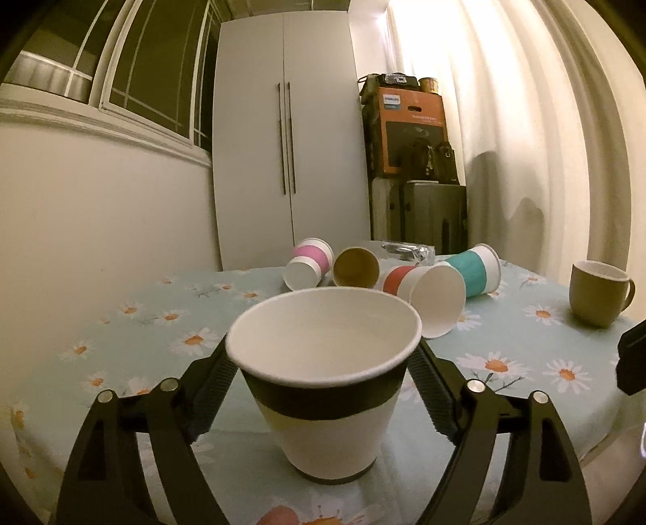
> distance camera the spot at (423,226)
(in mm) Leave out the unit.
1098
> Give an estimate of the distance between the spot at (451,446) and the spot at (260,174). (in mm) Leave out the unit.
1599
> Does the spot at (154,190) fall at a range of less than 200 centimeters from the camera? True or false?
True.
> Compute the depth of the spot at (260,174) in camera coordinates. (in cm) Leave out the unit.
145.9
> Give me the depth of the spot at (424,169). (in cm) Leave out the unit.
106.8
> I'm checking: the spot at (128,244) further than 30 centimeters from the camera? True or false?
True.
